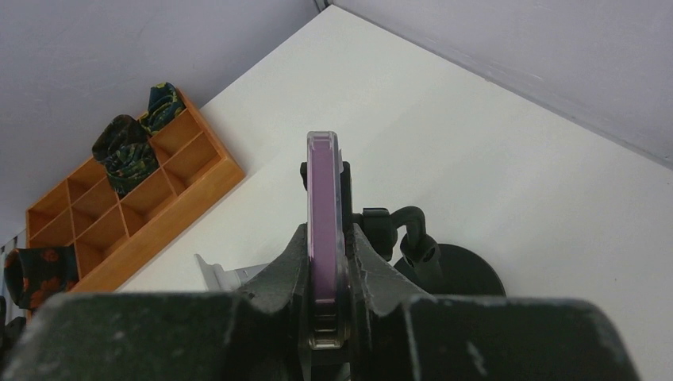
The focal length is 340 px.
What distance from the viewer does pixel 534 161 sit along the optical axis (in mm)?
365

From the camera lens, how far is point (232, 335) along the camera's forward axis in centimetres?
3.7

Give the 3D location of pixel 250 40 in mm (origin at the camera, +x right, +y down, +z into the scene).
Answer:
(-168, -301, 681)

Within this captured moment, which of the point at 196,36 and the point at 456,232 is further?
the point at 196,36

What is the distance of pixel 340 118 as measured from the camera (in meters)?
0.503

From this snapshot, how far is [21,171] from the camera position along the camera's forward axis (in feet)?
1.974

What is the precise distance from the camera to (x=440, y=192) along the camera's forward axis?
38.6 centimetres

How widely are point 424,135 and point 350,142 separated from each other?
0.326 ft

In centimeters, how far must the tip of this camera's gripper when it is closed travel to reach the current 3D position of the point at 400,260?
21.3

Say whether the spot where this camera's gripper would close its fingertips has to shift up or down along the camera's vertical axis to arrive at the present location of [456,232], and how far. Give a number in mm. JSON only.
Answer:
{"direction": "down", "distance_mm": 26}

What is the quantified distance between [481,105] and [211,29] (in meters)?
0.496

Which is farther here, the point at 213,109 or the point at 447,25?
the point at 213,109

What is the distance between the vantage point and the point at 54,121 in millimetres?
582

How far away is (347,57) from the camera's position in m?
0.570

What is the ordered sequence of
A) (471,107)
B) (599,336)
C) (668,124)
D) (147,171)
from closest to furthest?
(599,336) → (668,124) → (471,107) → (147,171)

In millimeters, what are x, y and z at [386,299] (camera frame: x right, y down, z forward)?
(11, 23, 71)

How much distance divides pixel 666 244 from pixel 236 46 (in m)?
0.694

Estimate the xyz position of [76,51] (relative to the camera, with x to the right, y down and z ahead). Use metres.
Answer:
(-0.412, -0.223, 0.543)

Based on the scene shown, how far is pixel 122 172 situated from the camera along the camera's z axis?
20.35 inches

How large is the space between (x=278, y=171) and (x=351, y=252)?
15.65 inches

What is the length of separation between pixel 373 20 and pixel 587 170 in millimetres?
424

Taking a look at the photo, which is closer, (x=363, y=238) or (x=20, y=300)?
(x=363, y=238)

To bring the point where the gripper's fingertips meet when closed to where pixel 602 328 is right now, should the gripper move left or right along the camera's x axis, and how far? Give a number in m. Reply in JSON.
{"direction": "right", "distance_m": 0.027}

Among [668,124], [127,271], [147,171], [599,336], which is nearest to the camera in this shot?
[599,336]

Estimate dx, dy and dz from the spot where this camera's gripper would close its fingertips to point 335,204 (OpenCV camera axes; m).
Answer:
(0.002, -0.013, -0.035)

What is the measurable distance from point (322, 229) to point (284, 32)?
695mm

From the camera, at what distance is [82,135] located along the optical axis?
0.618m
